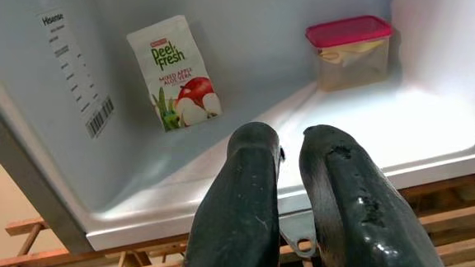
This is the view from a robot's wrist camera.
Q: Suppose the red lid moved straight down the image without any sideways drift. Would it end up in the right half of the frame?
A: Yes
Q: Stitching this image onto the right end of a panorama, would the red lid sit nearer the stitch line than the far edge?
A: No
